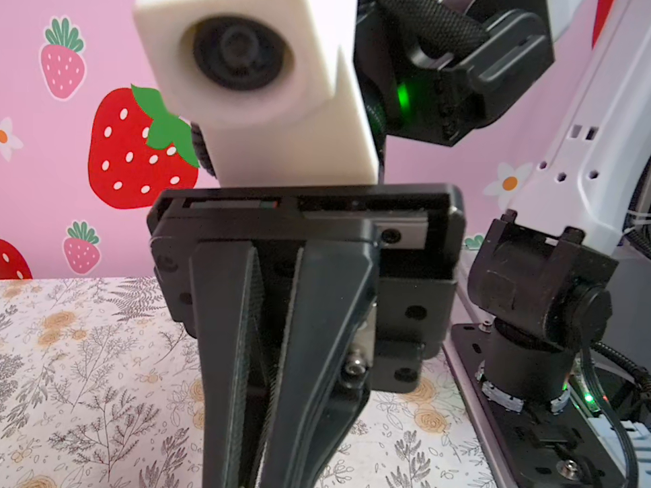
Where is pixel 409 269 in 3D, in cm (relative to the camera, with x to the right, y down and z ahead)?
(2.6, 0.9, 15.8)

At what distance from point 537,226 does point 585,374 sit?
4.73 inches

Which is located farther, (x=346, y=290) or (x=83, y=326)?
(x=83, y=326)

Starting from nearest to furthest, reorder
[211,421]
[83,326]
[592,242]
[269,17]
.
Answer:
[269,17] → [211,421] → [592,242] → [83,326]

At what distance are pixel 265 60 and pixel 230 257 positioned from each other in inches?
2.16

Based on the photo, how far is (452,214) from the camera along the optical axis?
0.14 meters

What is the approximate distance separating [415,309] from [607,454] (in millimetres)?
318

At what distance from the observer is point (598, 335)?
391mm

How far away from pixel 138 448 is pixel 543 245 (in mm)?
364

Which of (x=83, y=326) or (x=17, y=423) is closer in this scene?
(x=17, y=423)

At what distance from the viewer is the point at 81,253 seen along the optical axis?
0.71 m

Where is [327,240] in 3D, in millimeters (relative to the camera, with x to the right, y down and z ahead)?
(-1, 0, 131)

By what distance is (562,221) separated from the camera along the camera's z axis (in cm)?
36.8

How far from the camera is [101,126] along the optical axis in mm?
638

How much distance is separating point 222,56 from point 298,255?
0.181 feet

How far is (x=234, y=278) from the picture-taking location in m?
0.13

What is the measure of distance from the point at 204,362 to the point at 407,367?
0.255 ft

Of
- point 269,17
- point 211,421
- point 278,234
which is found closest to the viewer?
point 269,17

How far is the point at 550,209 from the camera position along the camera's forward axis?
1.224 feet

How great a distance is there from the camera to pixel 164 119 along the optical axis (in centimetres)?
64.0

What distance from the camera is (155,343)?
0.51 metres

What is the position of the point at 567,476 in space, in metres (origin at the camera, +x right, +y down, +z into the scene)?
(0.174, 0.162, 0.361)
